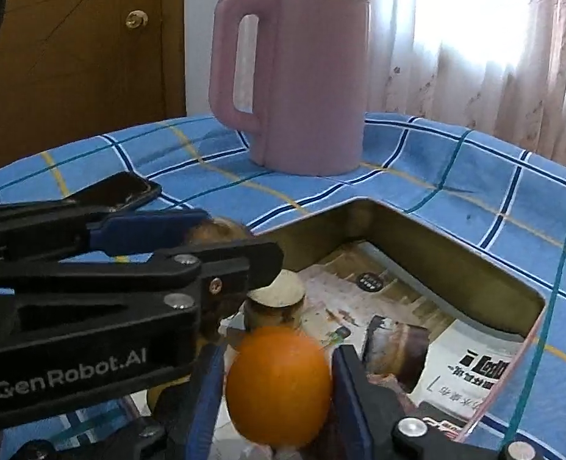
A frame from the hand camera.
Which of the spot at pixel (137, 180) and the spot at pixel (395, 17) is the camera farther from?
the spot at pixel (395, 17)
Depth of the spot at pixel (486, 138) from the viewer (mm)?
395 mm
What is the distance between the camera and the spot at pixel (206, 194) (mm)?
349 mm
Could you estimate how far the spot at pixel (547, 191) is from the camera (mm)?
325 mm
